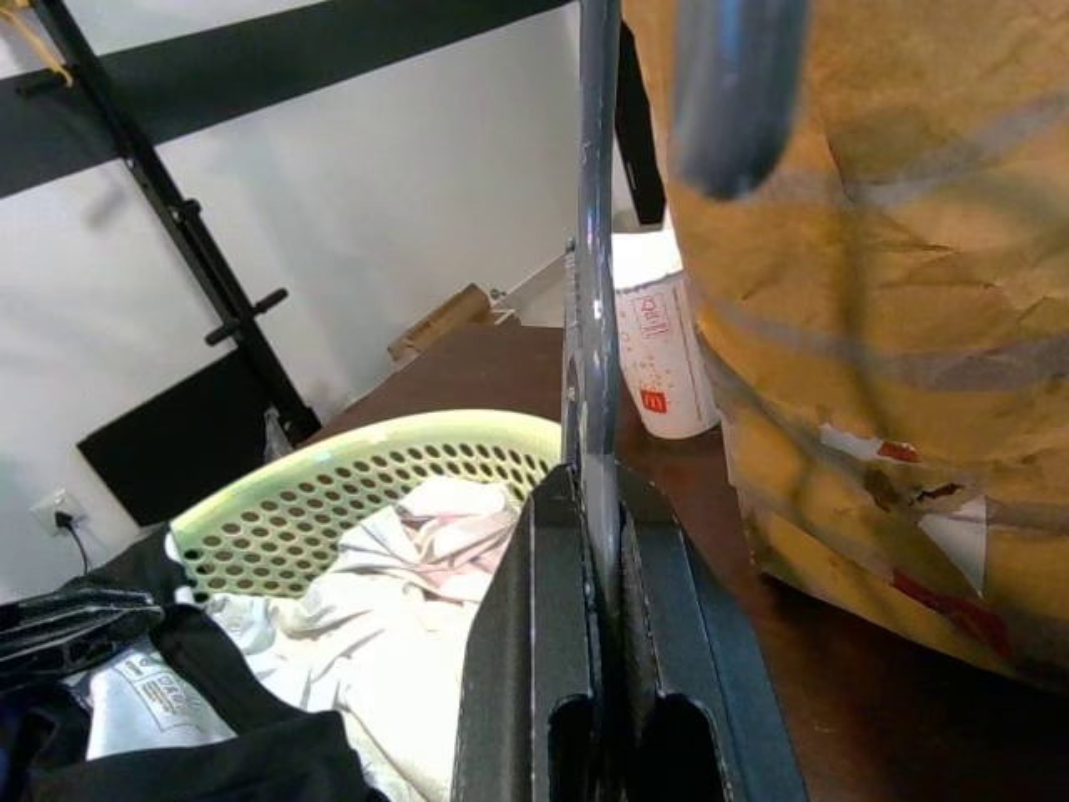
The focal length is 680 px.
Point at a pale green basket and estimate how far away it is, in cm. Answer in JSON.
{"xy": [261, 535], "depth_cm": 40.2}
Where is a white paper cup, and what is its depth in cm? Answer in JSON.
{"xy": [665, 380], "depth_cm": 44.4}
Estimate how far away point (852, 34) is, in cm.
13.4
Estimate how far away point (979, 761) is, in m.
0.244
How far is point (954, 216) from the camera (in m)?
0.142
